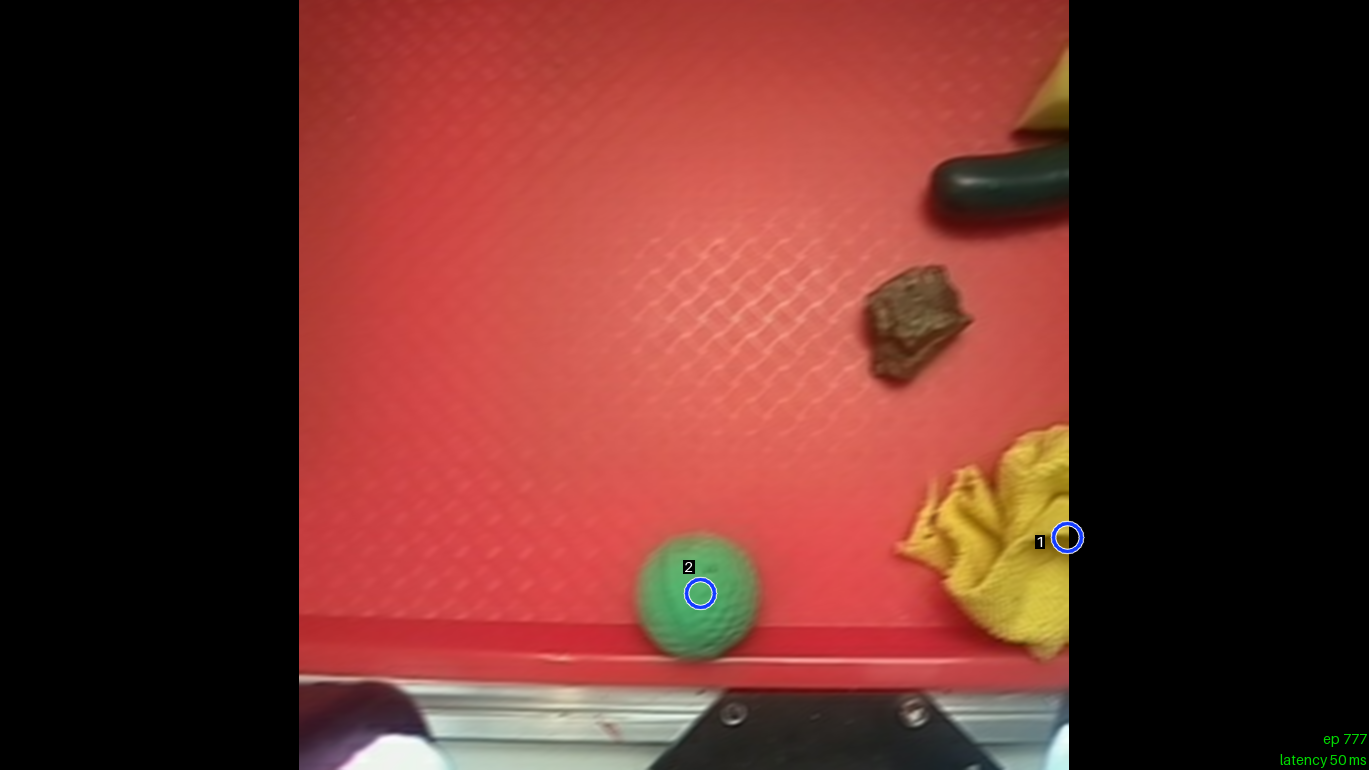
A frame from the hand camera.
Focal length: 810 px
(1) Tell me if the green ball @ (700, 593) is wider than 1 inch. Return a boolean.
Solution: True
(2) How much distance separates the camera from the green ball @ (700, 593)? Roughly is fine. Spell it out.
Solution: Ten inches
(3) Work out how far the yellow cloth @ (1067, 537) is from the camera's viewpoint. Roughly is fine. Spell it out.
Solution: Ten inches
